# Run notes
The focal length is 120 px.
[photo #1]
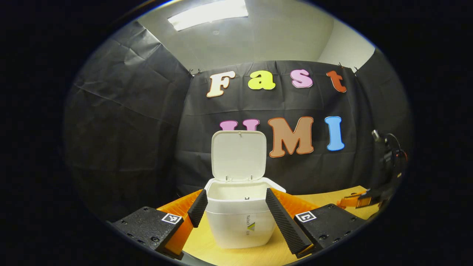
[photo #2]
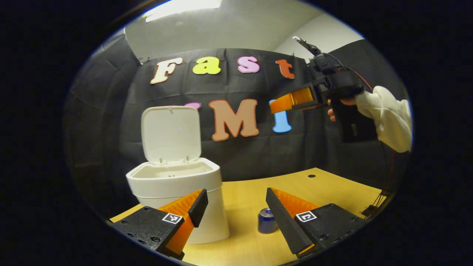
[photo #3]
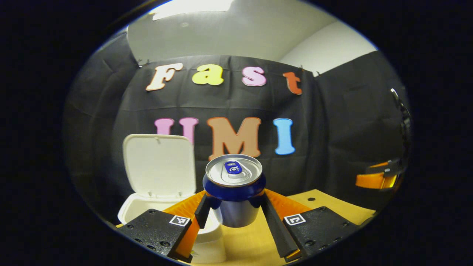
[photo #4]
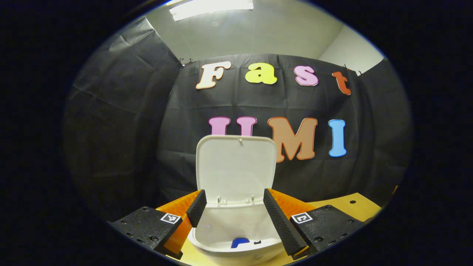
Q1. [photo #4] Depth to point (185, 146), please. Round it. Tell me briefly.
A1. From where the picture was taken, point (185, 146) is about 29 inches away.

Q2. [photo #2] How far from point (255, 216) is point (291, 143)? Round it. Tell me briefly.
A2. The 3D distance between point (291, 143) and point (255, 216) comes to 26 inches.

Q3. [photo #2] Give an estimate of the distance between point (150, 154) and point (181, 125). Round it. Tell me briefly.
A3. The vector from point (150, 154) to point (181, 125) has a length of 6 inches.

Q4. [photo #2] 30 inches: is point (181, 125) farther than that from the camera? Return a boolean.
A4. false

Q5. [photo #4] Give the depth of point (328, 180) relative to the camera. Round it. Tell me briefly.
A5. Along the camera's viewing axis, point (328, 180) is 22 inches out.

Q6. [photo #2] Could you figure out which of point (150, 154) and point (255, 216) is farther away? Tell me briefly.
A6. Of point (150, 154) and point (255, 216), the camera is farther from point (255, 216).

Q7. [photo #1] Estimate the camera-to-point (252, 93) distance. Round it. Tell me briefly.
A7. The depth of point (252, 93) is 34 inches.

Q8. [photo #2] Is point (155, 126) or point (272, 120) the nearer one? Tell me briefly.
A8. In the comparison between point (155, 126) and point (272, 120), the closer to the camera is point (155, 126).

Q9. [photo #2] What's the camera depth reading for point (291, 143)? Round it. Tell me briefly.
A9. Point (291, 143) lies at roughly 32 inches from the camera.

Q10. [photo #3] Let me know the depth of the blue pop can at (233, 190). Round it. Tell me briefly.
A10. The blue pop can at (233, 190) appears at a camera distance of 4 inches.

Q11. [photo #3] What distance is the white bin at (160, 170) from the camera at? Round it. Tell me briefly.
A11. The distance between the lens and the white bin at (160, 170) is 9 inches.

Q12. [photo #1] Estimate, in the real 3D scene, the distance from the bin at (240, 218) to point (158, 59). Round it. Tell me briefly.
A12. The Euclidean distance from the bin at (240, 218) to point (158, 59) measures 41 inches.

